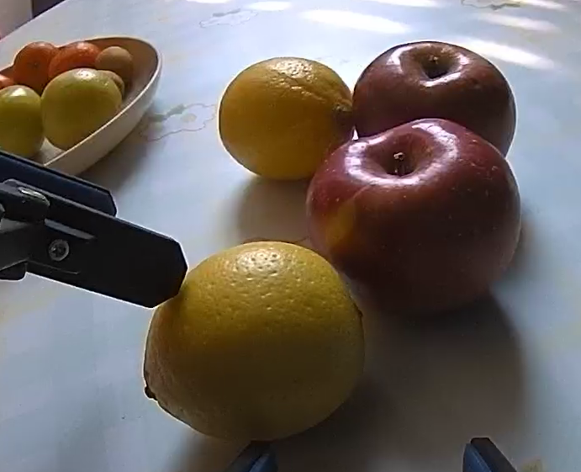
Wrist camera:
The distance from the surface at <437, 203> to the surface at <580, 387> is 7.3 cm.
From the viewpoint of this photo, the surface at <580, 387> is 17.2 cm away.
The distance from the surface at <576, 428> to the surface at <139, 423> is 13.9 cm.
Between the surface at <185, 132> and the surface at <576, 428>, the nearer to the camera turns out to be the surface at <576, 428>.
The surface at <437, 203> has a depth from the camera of 16.9 cm.
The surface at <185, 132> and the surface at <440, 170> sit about 20.0 cm from each other.
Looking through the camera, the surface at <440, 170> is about 17.4 cm away.
